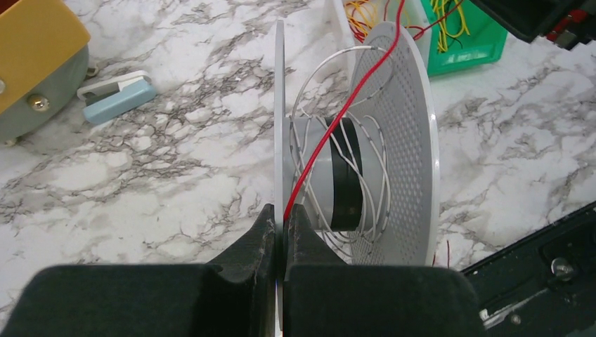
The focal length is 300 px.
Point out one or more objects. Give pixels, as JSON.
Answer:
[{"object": "thin red cable", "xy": [337, 119]}, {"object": "hub", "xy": [316, 168]}]

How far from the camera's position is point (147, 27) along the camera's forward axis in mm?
496

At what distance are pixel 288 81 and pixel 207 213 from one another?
236 mm

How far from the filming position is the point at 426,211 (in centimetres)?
12.9

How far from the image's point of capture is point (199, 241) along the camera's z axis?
1.381ft

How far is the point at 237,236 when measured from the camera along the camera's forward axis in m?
0.423

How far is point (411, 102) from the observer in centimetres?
14.4

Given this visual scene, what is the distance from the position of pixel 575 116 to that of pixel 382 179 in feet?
1.667

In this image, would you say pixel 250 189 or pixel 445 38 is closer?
pixel 250 189

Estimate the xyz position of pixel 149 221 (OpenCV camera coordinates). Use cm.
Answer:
(-21.3, 7.0, 42.5)

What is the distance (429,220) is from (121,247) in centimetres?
42.7

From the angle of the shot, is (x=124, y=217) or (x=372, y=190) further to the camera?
(x=124, y=217)

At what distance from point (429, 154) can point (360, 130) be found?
0.068 m

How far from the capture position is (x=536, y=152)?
1.518 feet

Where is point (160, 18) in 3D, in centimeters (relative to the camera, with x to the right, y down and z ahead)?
(-23.3, -25.5, 50.0)

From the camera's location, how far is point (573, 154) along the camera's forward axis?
0.463 meters

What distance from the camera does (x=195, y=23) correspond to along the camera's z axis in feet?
1.637

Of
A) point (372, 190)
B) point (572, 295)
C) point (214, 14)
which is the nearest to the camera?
point (372, 190)
